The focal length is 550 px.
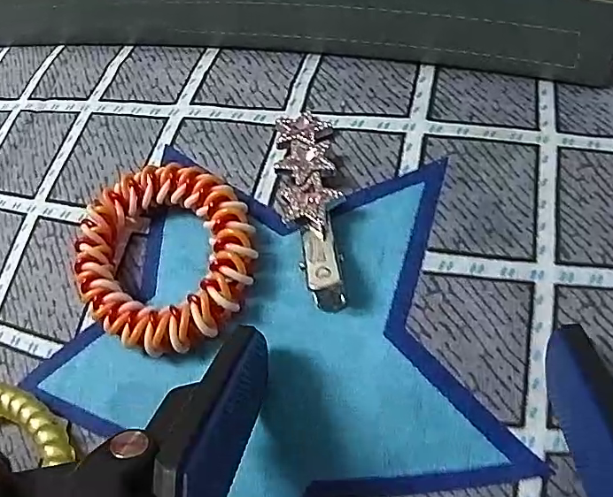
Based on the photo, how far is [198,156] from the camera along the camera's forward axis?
165 mm

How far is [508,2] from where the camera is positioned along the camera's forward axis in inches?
5.32

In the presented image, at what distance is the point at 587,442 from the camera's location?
0.276 ft

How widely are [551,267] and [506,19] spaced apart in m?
0.074

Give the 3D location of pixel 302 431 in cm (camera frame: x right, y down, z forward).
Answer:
(-0.2, 4.3, 12.3)

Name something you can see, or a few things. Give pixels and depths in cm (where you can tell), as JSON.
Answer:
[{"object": "orange-and-white spiral tie", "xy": [167, 259]}, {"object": "shallow grey-green tray", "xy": [296, 20], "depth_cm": 16.6}, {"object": "sparkly star hair clip", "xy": [314, 197], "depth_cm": 14.5}]

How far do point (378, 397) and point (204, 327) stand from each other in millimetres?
44

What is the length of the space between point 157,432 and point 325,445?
0.046 meters

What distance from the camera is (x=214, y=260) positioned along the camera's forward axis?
136 mm

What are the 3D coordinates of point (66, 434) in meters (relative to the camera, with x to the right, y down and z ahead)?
(-0.065, 0.049, 0.129)

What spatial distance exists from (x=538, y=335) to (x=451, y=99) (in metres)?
0.079

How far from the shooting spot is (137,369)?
13.6cm

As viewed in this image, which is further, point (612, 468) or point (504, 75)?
point (504, 75)

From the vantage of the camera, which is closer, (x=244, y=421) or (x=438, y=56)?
(x=244, y=421)

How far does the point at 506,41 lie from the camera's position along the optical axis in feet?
0.488

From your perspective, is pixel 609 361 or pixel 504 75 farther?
pixel 504 75

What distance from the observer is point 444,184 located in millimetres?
146

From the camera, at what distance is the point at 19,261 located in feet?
0.524
